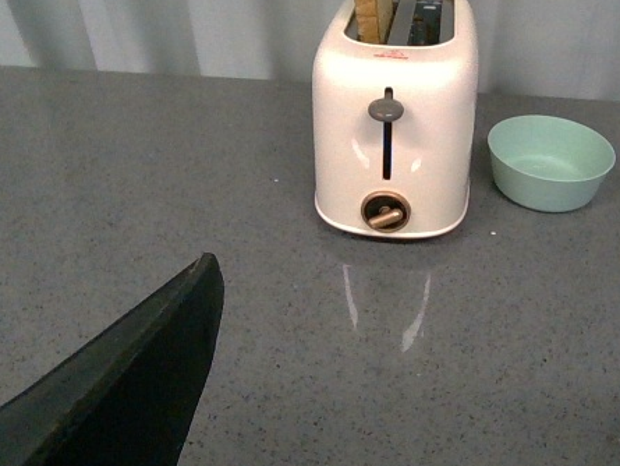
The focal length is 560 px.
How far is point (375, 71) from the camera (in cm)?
39.1
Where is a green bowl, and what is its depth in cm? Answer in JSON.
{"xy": [552, 162], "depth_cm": 58.4}
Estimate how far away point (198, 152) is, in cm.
59.6
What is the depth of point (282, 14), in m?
0.722
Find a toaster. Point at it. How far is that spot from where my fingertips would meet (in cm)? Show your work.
Where the fingertips would meet: at (438, 277), depth ~ 10.2 cm
Toaster: at (394, 103), depth ~ 38.3 cm
Forward = object depth - fingertip depth = 38.3 - 10.2 = 28.1 cm
Right of the fingertips ~ -0.5 cm
Down from the fingertips ~ -6.0 cm
Distance = sqrt(forward**2 + right**2 + down**2) = sqrt(28.1**2 + (-0.5)**2 + (-6.0)**2) = 28.7 cm
